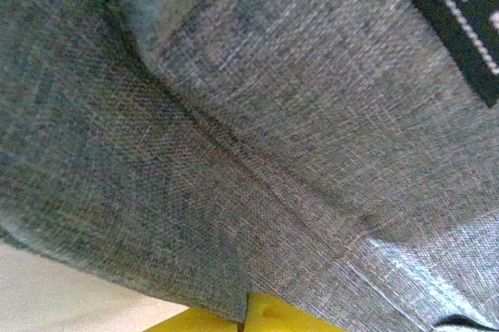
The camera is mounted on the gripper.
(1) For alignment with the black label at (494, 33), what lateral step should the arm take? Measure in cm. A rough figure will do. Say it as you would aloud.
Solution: Five centimetres to the right
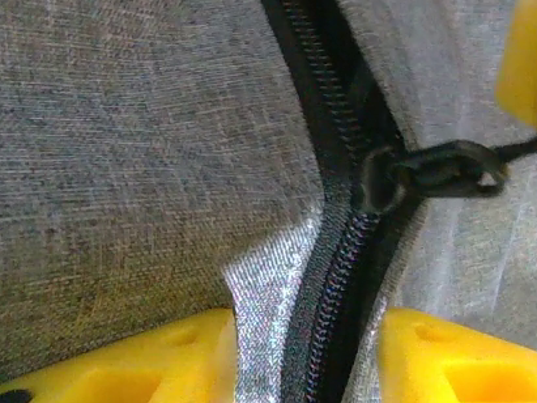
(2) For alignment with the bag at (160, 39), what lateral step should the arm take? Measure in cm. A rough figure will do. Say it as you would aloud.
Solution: Three centimetres to the left
